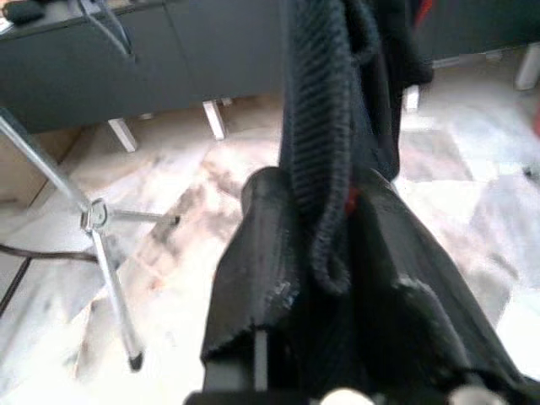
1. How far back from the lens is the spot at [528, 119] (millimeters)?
The camera is 1037 millimeters from the spot at [528, 119].
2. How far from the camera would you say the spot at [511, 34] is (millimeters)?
Looks like 932 millimeters.
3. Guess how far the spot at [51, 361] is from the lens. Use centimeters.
I'd say 83.9 centimeters.
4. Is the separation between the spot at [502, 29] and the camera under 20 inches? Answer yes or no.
no
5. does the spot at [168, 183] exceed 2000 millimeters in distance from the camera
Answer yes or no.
no
